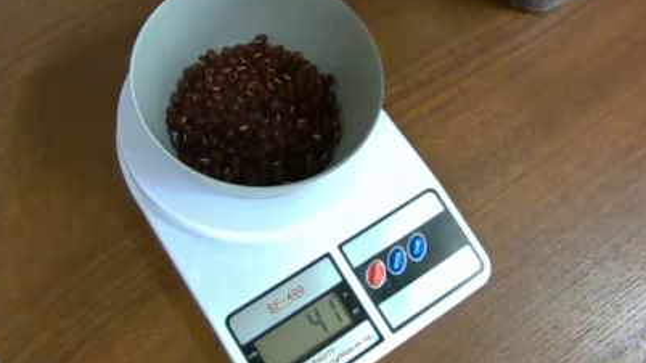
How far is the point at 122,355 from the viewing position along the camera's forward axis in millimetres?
267

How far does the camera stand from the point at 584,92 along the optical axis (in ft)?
1.26

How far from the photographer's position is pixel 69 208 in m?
0.29

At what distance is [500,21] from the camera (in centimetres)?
39.6

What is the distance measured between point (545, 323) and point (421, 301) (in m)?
0.08

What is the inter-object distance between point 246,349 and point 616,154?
0.28 m

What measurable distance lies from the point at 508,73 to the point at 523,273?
0.463 feet

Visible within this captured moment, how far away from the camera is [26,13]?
13.34 inches

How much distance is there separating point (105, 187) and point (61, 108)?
0.06m

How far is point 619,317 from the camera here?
0.32 metres

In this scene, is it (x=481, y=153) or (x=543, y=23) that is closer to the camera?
(x=481, y=153)

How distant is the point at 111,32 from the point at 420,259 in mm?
247

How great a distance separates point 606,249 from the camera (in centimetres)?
34.0

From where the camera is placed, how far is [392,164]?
31.2 cm

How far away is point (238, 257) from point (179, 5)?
0.13 metres

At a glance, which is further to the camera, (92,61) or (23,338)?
(92,61)

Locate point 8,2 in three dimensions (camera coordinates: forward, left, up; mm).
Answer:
(340, 213, 122)

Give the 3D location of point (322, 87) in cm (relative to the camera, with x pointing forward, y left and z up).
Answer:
(29.4, 0.2, 5.1)

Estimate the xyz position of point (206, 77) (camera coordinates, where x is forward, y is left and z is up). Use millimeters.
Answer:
(286, 65, 57)

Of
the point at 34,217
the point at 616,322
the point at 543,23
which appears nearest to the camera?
the point at 34,217

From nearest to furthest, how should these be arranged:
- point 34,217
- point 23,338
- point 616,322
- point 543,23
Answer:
point 23,338 → point 34,217 → point 616,322 → point 543,23

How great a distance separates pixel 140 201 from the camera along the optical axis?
10.90 inches

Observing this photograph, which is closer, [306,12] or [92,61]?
[306,12]
